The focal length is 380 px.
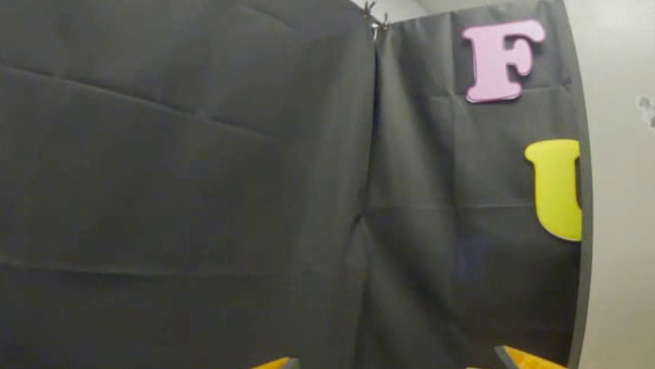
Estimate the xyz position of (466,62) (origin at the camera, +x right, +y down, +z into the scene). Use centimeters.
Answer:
(48.0, -49.5, 117.8)

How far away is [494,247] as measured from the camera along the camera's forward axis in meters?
0.99

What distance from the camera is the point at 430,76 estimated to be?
1.25m

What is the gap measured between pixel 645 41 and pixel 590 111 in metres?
0.18

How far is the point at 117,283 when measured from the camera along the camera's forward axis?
0.60 metres

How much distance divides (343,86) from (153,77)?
2.279 feet

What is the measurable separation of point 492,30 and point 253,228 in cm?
111.3

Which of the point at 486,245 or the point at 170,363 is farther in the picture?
the point at 486,245

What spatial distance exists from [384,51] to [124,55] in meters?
1.00

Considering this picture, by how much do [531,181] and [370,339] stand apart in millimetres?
776

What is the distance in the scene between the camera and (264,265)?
0.88 m

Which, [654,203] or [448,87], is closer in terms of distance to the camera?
[654,203]

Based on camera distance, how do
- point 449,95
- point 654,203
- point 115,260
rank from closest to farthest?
point 654,203 → point 115,260 → point 449,95

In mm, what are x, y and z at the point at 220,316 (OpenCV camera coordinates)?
(-247, 329, 760)

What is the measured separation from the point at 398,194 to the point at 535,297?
561 millimetres

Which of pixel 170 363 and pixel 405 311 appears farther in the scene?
pixel 405 311

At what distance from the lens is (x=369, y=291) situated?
116.4 centimetres

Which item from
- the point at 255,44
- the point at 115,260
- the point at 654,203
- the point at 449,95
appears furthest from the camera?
the point at 449,95

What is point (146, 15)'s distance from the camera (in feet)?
2.17

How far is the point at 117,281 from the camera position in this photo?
0.60 m

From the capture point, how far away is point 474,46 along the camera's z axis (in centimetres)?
118.1

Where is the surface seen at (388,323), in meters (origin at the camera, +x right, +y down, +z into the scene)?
(0.184, 0.512, 1.115)

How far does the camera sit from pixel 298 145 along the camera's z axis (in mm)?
1020
